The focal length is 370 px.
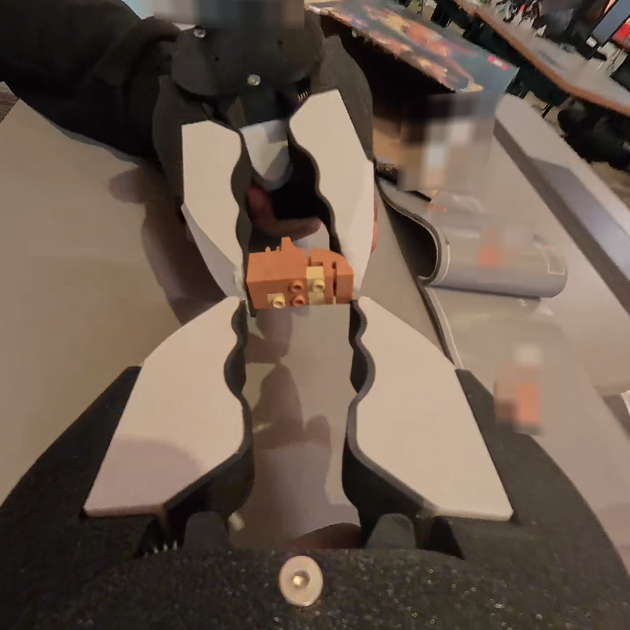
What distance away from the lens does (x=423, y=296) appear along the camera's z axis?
0.295m

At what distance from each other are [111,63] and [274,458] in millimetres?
280

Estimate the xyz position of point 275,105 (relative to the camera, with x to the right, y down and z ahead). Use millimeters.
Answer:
(-20, -100, 178)

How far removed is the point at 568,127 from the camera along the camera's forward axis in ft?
8.135

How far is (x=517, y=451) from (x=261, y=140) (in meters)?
0.175

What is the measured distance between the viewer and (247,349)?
0.698 ft

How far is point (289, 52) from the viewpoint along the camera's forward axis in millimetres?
172

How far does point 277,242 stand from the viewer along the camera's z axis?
277 millimetres

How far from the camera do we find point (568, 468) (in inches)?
9.25

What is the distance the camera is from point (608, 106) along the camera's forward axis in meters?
1.988

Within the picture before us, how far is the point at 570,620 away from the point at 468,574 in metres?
0.014

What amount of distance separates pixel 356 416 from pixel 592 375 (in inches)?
12.25

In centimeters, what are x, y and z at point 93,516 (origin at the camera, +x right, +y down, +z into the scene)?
(-3.7, 3.3, 5.8)

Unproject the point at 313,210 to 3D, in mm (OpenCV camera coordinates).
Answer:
(-2, -55, 199)

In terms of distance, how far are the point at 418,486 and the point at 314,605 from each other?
0.091 ft

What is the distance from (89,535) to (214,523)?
0.019 metres

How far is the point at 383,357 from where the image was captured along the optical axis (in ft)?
0.319

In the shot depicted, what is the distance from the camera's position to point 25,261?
200 mm
